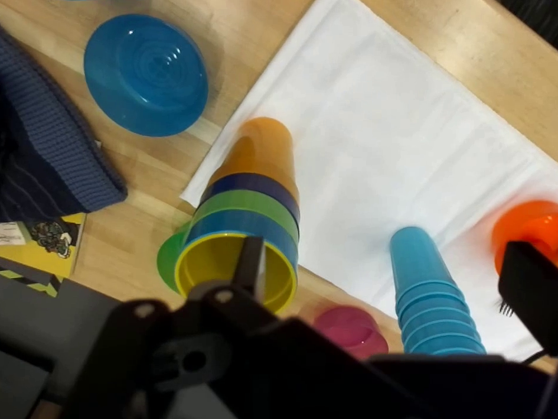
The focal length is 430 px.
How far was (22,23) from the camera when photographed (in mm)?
465

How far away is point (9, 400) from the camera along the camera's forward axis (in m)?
2.411

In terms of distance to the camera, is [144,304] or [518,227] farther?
[518,227]

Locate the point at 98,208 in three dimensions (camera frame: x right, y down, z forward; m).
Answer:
(-0.220, -0.001, 0.546)

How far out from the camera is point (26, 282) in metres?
2.144

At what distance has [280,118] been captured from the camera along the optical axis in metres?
0.487

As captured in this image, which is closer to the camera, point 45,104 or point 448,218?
point 45,104

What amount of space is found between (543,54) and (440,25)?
11.5 centimetres

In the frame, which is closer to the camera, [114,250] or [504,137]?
[504,137]

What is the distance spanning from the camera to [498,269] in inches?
21.07

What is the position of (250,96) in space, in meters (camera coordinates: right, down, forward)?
(-0.030, -0.124, 0.475)

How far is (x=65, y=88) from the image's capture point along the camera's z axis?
50.0 centimetres

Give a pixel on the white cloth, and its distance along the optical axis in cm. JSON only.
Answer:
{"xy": [365, 114], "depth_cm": 47.8}

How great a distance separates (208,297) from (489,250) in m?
0.543

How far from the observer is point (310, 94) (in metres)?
0.469

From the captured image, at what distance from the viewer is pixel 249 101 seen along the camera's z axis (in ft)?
1.570

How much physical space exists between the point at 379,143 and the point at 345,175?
0.185 feet

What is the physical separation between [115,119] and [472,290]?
20.22 inches
